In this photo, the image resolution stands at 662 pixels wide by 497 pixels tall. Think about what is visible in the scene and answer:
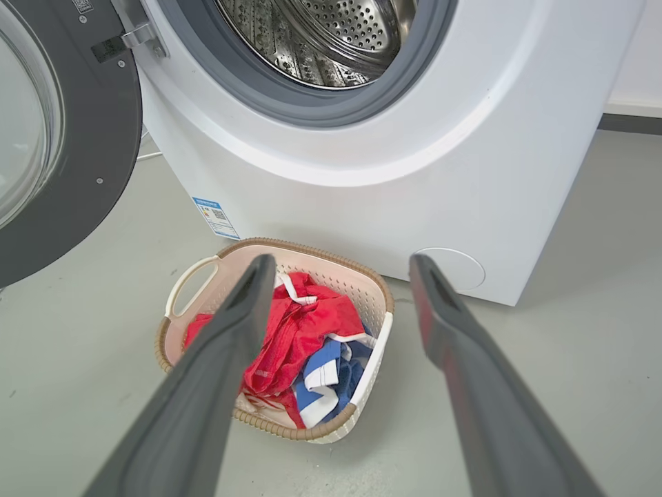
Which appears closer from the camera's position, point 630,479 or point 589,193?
point 630,479

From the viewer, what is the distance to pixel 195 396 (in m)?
0.067

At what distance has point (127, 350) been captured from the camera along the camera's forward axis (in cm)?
64.1

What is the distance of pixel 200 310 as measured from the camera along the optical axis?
52.7 cm

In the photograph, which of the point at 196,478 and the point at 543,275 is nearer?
the point at 196,478

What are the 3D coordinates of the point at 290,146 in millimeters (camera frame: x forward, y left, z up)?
(480, 58, 144)

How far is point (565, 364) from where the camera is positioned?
1.630ft

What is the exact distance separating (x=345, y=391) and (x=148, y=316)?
468mm

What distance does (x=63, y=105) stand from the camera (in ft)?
1.252

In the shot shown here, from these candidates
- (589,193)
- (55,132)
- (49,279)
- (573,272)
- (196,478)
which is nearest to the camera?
(196,478)

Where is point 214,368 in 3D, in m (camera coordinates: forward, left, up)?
(0.073, 0.025, -0.025)

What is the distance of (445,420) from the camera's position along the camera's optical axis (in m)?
0.479

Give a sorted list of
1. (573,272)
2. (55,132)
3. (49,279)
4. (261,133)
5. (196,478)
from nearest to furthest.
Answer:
1. (196,478)
2. (55,132)
3. (261,133)
4. (573,272)
5. (49,279)

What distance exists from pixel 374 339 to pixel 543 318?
0.980 feet

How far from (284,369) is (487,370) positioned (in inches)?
16.35

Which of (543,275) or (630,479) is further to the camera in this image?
(543,275)

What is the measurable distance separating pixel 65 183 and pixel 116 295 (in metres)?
0.391

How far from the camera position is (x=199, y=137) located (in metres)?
0.517

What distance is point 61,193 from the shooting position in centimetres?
42.7

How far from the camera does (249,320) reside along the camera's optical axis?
8.6 cm

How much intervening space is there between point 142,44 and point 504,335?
66.8 cm

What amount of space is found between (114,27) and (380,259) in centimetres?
47.5

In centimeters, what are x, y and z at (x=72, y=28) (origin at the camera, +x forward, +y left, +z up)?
(35.9, 28.2, 23.9)
